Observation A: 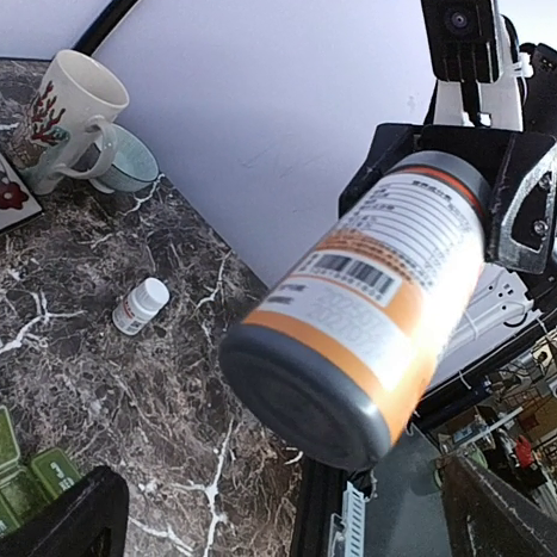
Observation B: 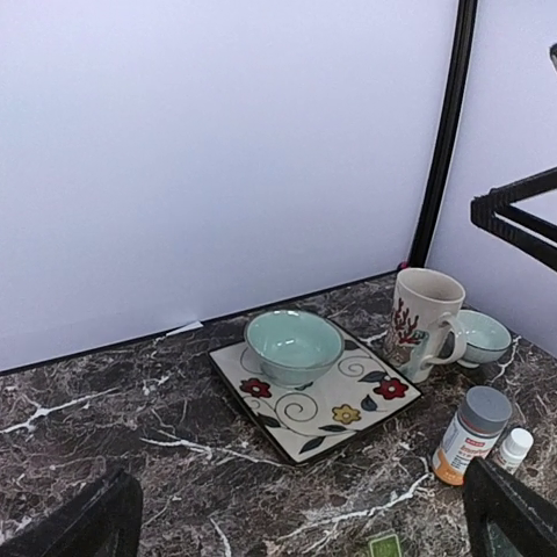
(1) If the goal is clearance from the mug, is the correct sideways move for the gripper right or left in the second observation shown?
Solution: left
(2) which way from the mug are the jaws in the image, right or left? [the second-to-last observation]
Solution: right
